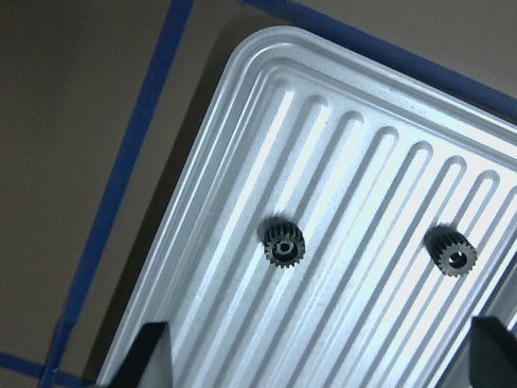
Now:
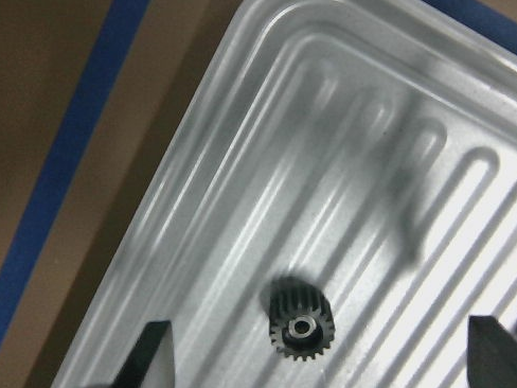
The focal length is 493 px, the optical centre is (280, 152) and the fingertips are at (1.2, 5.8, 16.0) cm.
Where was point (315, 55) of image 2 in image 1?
[278, 78]
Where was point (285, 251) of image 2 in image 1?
[271, 201]
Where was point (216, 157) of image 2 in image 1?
[223, 145]
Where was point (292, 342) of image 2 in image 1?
[279, 256]
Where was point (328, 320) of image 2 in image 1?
[300, 241]
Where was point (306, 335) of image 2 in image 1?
[288, 252]
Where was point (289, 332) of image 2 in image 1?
[277, 251]
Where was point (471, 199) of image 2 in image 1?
[385, 159]
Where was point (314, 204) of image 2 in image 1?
[286, 169]
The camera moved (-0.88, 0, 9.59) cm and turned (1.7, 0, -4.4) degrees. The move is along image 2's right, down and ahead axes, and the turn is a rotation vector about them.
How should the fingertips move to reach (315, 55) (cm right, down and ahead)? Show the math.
In image 1: (278, 78)
Lens distortion: small
With the camera's turn undone = (278, 78) rotated by (-1.7, 0, 4.4) degrees = (283, 93)
Shift in y = 93 - 55 = 38 px
Pixels from centre = 93 - 152 = -59 px
Depth = (focal length × move down - pixels from centre × move ahead) / shift = (493 × 0 - (-59) × 9.59) / 38 = (0 - (-565.81)) / 38 = 565.81 / 38 = 14.9 cm
Right of the camera = (x - centre x) × depth / focal length = (315 - 280) × 14.9 / 493 = 1.1 cm
Down from the camera = (y - centre y) × depth / focal length = (55 - 152) × 14.9 / 493 = -2.9 cm
From the fingertips = (right, down, depth) - fingertips = (1.1, -2.9, 14.9) - (1.2, 5.8, 16.0) = (-0.1, -8.7, -1.1) cm
Between the fingers? no
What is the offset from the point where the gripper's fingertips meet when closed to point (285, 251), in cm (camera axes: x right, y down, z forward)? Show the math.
In image 1: (271, 201)
Lens distortion: small
With the camera's turn undone = (271, 201) rotated by (-1.7, 0, 4.4) degrees = (267, 215)
Shift in y = 215 - 251 = -36 px
Pixels from centre = 215 - 152 = 63 px
Depth = (focal length × move down - pixels from centre × move ahead) / shift = (493 × 0 - 63 × 9.59) / (-36) = (0 - 604.17) / (-36) = -604.17 / (-36) = 16.8 cm
Right of the camera = (x - centre x) × depth / focal length = (285 - 280) × 16.8 / 493 = 0.2 cm
Down from the camera = (y - centre y) × depth / focal length = (251 - 152) × 16.8 / 493 = 3.4 cm
From the fingertips = (right, down, depth) - fingertips = (0.2, 3.4, 16.8) - (1.2, 5.8, 16.0) = (-1.0, -2.4, 0.8) cm
Between the fingers? no
